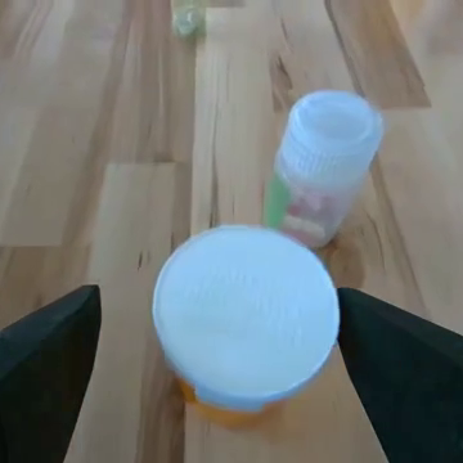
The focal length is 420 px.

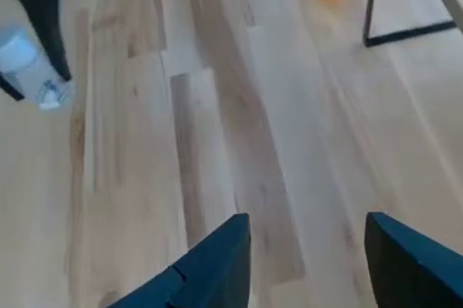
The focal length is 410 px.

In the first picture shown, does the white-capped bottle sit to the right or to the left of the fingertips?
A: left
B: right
B
